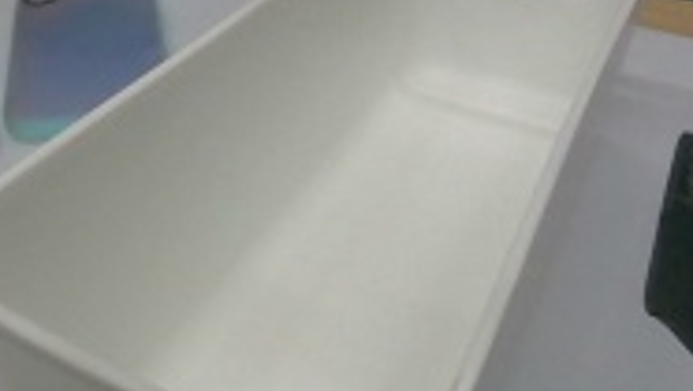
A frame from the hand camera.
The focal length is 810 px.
- the pale blue iridescent phone case at (80, 53) depth estimate: 37.6 cm
- the long white bin at (318, 225) camera depth: 29.7 cm
- the point at (489, 173) distance from lens: 32.9 cm
